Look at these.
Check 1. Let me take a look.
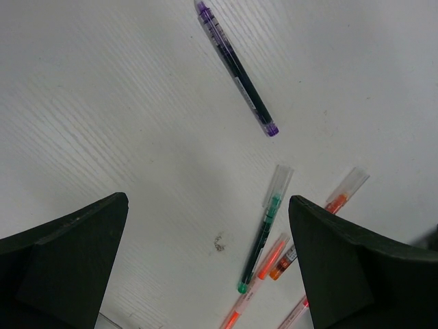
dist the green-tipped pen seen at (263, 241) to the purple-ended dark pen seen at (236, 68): 0.160 m.
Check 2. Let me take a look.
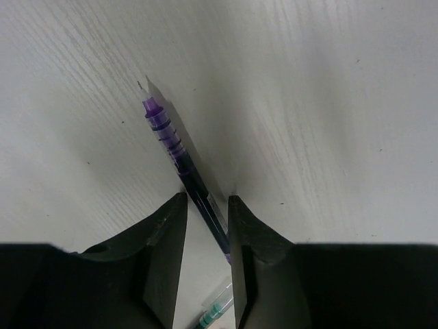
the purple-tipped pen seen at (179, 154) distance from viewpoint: 0.131 m.
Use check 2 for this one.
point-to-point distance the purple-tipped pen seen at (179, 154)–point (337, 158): 0.081 m.
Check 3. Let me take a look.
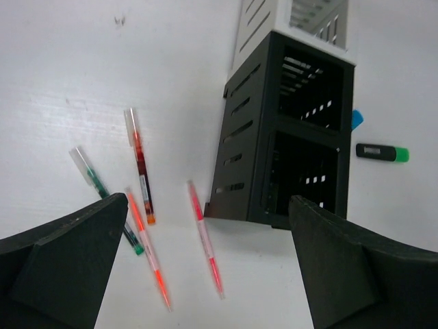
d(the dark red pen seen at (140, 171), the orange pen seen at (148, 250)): 0.092 m.
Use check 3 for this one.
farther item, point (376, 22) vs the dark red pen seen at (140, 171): Point (376, 22).
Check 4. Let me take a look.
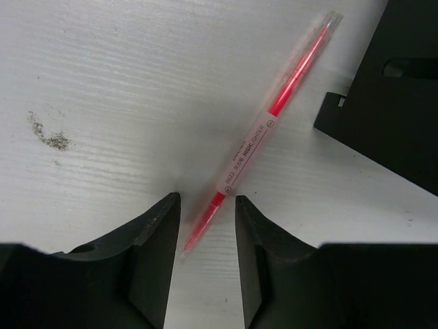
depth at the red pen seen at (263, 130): 0.141 m.
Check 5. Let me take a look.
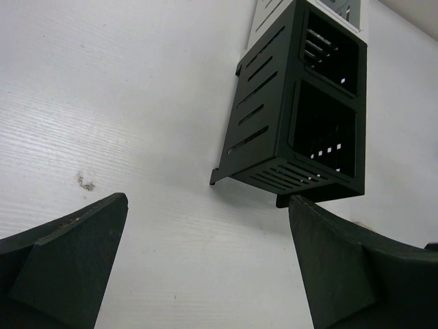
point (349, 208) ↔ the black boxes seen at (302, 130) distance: 0.171 m.
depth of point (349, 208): 0.414 m.
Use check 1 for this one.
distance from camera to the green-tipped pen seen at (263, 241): 0.260 m.
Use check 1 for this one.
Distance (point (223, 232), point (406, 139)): 0.198 m.
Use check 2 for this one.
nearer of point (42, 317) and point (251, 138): Point (42, 317).
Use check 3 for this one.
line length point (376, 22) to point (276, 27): 0.374 m.
